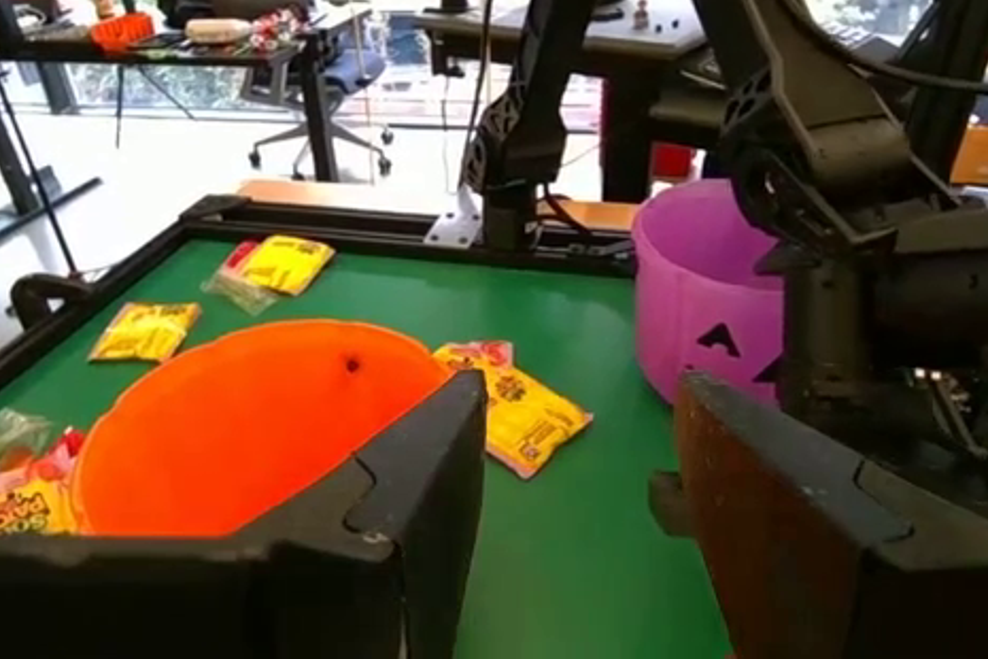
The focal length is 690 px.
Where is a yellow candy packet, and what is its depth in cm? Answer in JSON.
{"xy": [536, 421], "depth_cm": 49.5}
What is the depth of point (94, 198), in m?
2.956
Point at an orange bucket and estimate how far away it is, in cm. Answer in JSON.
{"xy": [258, 411], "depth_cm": 38.2}
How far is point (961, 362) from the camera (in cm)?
26.3
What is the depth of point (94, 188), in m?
3.046
